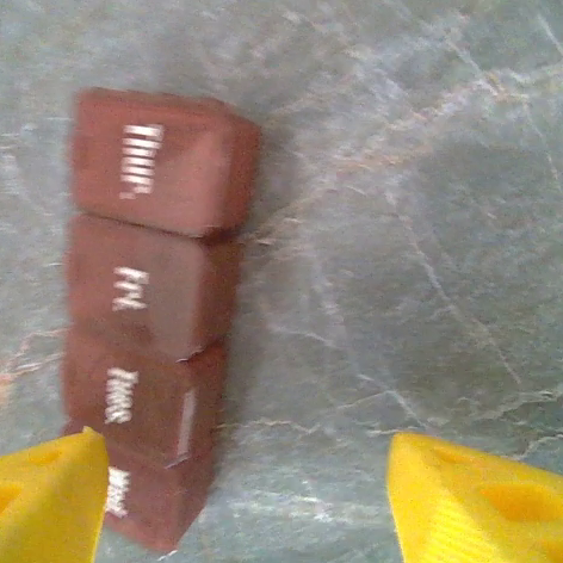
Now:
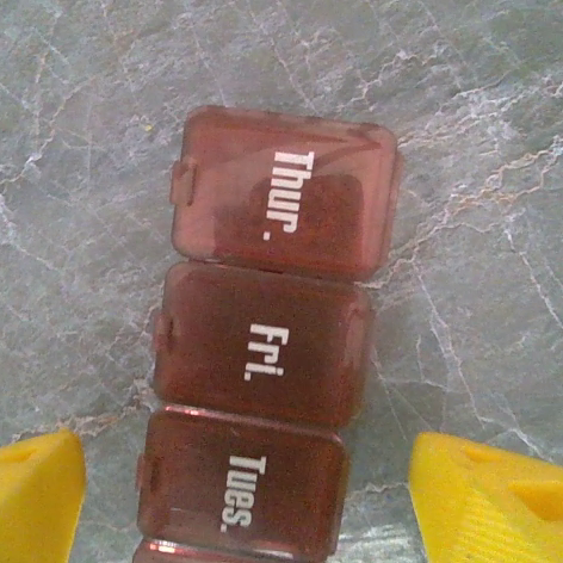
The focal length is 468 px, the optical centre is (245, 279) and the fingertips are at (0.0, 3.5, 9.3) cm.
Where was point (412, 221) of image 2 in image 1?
[297, 182]
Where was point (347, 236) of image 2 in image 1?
[186, 199]
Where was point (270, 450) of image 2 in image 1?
[139, 365]
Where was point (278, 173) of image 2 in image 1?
[138, 144]
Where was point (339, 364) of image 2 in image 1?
[186, 304]
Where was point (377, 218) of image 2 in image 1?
[211, 184]
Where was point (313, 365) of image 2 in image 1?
[167, 303]
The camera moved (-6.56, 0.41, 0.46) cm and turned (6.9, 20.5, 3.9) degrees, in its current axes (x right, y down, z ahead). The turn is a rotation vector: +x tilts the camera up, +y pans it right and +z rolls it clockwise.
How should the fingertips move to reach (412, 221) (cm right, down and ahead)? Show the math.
Same point in image 1: (297, 182)
Lens distortion: small
Without the rotation = (297, 182) rotated by (-6.9, -20.5, -3.9) degrees = (122, 241)
Disparity in x = 122 - 412 = -290 px
Pixels from centre = 122 - 245 = -123 px
Depth = (focal length * move right - pixels from centre * move ahead) / disparity = (468 * (-6.56) - (-123) * 0.46) / (-290) = (-3070.08 - (-56.58)) / (-290) = -3013.5 / (-290) = 10.4 cm
Right of the camera = (x - centre x) * depth / focal length = (412 - 245) * 10.4 / 468 = 3.7 cm
Down from the camera = (y - centre y) * depth / focal length = (221 - 279) * 10.4 / 468 = -1.3 cm
From the fingertips = (right, down, depth) - fingertips = (3.7, -1.3, 10.4) - (0.0, 3.5, 9.3) = (3.7, -4.8, 1.1) cm
Between the fingers? no
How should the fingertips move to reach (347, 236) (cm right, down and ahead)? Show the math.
Same point in image 1: (186, 199)
Lens distortion: small
Without the rotation = (186, 199) rotated by (-6.9, -20.5, -3.9) degrees = (-3, 261)
Disparity in x = -3 - 347 = -350 px
Pixels from centre = -3 - 245 = -248 px
Depth = (focal length * move right - pixels from centre * move ahead) / disparity = (468 * (-6.56) - (-248) * 0.46) / (-350) = (-3070.08 - (-114.08)) / (-350) = -2956 / (-350) = 8.4 cm
Right of the camera = (x - centre x) * depth / focal length = (347 - 245) * 8.4 / 468 = 1.8 cm
Down from the camera = (y - centre y) * depth / focal length = (236 - 279) * 8.4 / 468 = -0.8 cm
From the fingertips = (right, down, depth) - fingertips = (1.8, -0.8, 8.4) - (0.0, 3.5, 9.3) = (1.8, -4.3, -0.9) cm
Between the fingers? no
